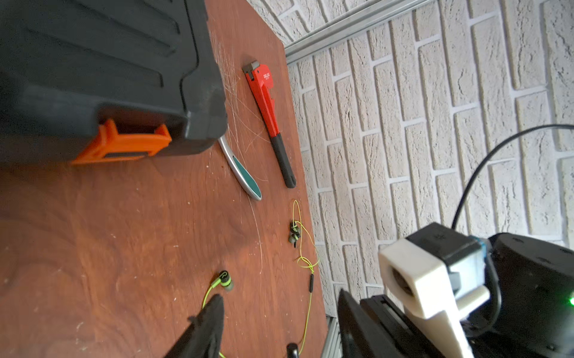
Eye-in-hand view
Input: Starting from the current fingertip position, how should the arm move in the gripper frame to reach the red pipe wrench @ (258, 75)?
Output: Should be 4.0 centimeters to the left, 8.9 centimeters up and 30.4 centimeters forward.
